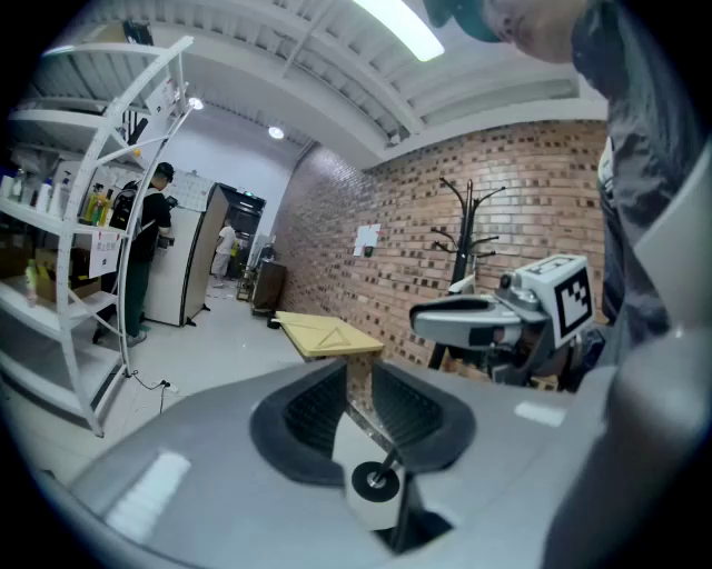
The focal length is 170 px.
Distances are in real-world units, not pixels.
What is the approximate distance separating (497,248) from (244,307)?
12.802 feet

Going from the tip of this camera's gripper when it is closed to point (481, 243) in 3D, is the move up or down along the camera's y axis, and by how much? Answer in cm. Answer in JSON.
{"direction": "up", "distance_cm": 25.9}

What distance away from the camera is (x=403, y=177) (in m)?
1.325

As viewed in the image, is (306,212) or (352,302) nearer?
(352,302)

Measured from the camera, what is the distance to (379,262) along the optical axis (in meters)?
1.338

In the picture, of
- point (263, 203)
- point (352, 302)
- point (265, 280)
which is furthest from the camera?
point (263, 203)

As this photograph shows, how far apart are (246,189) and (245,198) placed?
308 millimetres

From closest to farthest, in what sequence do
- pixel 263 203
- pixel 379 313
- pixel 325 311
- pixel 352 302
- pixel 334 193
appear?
pixel 379 313 → pixel 352 302 → pixel 325 311 → pixel 334 193 → pixel 263 203

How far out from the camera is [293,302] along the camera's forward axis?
2.511m

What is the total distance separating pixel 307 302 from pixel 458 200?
1960 mm

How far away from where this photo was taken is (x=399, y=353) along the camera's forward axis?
1039 mm

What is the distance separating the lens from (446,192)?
100.0cm

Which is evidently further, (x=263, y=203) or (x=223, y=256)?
(x=263, y=203)

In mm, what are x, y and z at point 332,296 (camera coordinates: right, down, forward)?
(-281, 162, 1744)

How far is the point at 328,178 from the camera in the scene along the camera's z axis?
101.35 inches

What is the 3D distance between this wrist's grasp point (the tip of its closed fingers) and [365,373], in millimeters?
1285

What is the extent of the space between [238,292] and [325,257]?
9.138 feet

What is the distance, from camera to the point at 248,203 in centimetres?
480.8

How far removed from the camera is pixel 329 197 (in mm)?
2342

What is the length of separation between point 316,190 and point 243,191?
376.7 cm

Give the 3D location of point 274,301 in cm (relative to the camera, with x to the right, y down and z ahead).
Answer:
(-156.9, 38.9, 290.3)

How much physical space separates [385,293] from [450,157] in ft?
3.840

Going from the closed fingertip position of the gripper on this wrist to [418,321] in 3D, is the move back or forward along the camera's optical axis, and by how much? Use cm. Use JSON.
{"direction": "forward", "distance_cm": 5.7}

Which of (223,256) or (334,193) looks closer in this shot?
(334,193)

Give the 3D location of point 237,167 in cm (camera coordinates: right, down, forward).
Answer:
(-404.1, -380.5, 421.8)

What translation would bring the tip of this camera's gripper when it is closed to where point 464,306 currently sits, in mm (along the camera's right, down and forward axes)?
(125, -21, 80)

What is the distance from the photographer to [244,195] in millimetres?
4646
